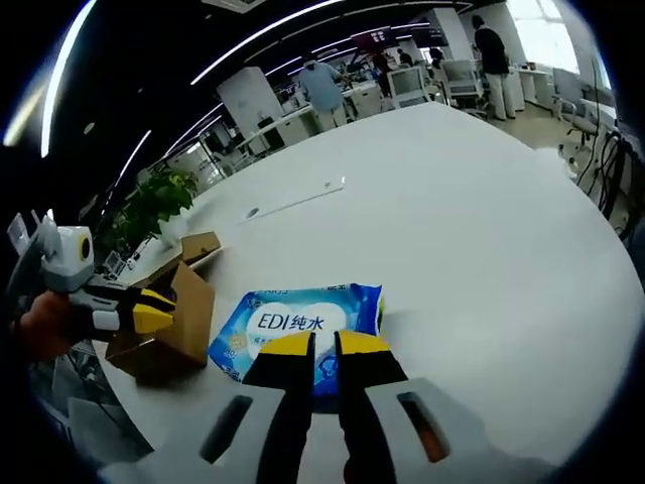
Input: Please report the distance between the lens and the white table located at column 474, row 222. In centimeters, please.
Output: 22.4 cm
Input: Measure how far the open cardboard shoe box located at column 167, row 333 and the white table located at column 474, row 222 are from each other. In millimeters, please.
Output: 421 mm
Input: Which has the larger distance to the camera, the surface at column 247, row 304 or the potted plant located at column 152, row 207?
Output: The potted plant located at column 152, row 207
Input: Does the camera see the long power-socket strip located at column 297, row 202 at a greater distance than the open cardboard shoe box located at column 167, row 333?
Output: Yep
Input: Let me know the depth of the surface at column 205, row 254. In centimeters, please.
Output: 39.8 cm
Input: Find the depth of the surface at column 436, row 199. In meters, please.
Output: 0.285 m
